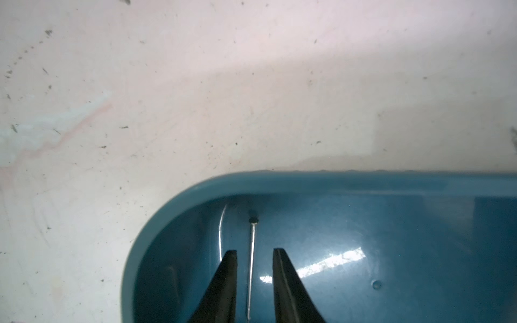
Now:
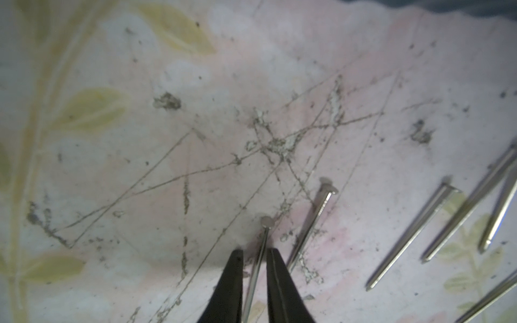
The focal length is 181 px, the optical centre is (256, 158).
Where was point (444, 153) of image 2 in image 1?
out of view
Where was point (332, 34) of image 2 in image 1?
out of view
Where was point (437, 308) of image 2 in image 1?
out of view
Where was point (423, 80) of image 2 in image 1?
out of view
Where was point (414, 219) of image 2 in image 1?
out of view
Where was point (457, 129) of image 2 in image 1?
out of view
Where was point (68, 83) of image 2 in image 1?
out of view
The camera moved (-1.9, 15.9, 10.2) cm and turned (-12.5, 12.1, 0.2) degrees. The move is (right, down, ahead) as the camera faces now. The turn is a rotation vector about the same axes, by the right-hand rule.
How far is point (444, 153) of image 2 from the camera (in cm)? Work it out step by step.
Match in image 1: out of view, so can't triangulate
Depth by eye ≈ 8.8 cm
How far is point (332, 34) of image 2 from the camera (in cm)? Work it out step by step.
Match in image 1: out of view, so can't triangulate
Depth by eye ≈ 6.7 cm
